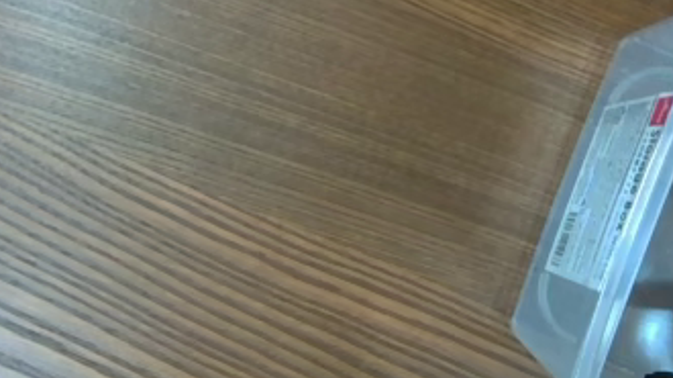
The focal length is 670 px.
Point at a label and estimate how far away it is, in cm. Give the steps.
Position in the image: (631, 123)
Opposite edges: (573, 279), (639, 101)
Size in pixels = √((639 - 573)² + (279 - 101)²) = 190 px
Real size ≈ 7.6 cm
Distance = focal length · real size / size in pixels = 670 · 7.6 / 190 = 26.8 cm
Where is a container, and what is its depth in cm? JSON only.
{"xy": [584, 332], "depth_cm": 24.2}
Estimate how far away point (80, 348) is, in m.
0.312
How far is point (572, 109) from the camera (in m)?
0.326
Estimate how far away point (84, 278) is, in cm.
31.1
